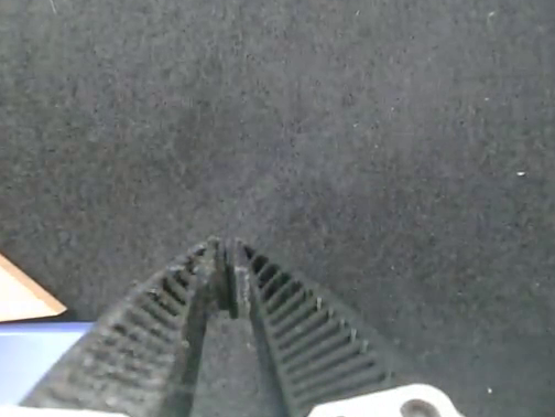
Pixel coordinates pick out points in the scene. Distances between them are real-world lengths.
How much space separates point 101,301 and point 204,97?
0.067 m

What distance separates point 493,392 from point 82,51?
15.6 cm

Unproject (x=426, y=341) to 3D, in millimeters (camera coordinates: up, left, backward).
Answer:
(-38, -43, -148)

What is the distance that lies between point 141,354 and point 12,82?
0.101 meters

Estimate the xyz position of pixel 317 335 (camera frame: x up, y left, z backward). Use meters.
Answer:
(-0.024, -0.008, -0.096)

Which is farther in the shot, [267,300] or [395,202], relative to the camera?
[395,202]

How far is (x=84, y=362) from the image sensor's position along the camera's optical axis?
0.284ft

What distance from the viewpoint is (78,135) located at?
146 millimetres

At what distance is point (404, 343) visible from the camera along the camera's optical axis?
148 millimetres

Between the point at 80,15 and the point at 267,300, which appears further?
the point at 80,15

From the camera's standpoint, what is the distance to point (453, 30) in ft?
0.470

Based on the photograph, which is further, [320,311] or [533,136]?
[533,136]

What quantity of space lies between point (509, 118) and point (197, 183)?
0.301 feet

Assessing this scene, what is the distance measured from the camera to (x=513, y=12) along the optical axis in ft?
0.468

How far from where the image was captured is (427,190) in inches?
5.74

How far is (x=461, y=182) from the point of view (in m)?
0.146

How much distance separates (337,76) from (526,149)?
58 millimetres

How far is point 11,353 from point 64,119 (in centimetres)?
6.8

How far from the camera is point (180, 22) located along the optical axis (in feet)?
0.472

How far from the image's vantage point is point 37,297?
14.2 cm

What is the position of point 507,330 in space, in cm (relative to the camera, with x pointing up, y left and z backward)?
(-3.5, -6.6, -14.8)
